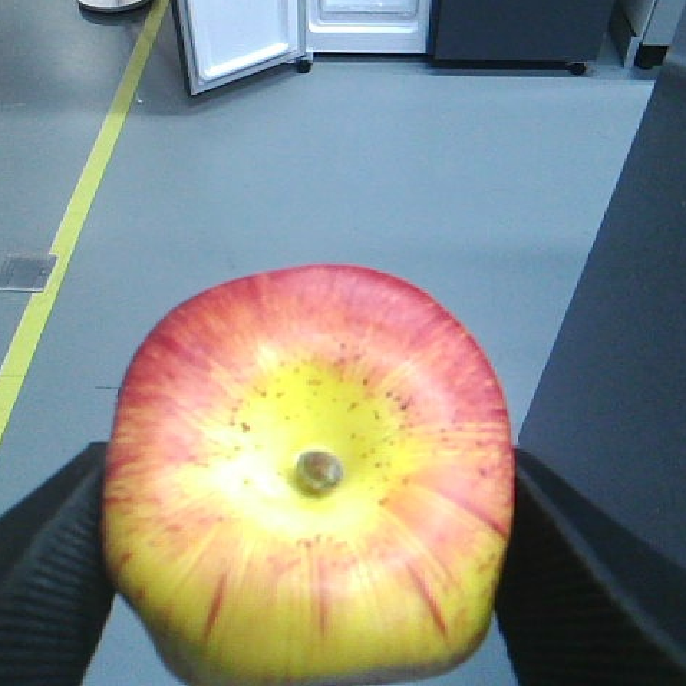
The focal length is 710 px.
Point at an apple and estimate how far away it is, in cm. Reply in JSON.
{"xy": [307, 505], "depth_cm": 10.1}
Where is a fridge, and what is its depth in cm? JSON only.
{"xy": [234, 39], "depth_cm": 195.2}
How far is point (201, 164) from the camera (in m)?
1.865
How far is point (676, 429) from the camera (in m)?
0.691
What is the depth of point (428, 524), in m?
0.092
